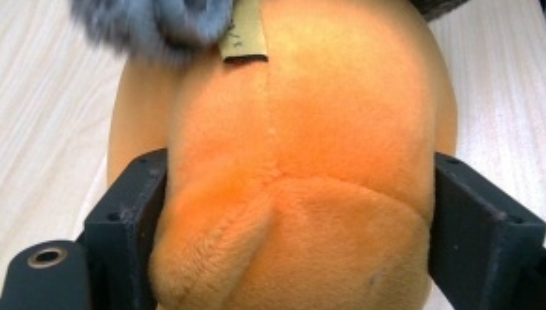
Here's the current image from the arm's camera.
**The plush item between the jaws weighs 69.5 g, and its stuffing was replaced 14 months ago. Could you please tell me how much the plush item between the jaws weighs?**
The plush item between the jaws weighs 69.5 g.

**How far does the camera sit from the plush near <301, 158>? Report lengths in cm. Digits only.**
6.9

**Is the spot at <226, 228> or the spot at <100, 64> the nearer one?**
spot at <226, 228>

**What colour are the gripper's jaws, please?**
Black

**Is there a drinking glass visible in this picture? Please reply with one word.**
No

**From where the camera is, is the spot at <541, 179> the more distant one compared to the spot at <89, 62>? Return a boolean.**
False

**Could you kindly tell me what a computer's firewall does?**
A firewall monitors network traffic and blocks connections that its rules don't allow.

**For this image, determine the depth of the spot at <197, 134>. Report lengths in cm. Digits only.**
7.2

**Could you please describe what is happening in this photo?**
A soft, plump plush item in orange sits between the two black jaws of a gripper. Some fluffy grey material and a small fabric tag are near the top of the view. A pale surface with a wood-like grain lies underneath.

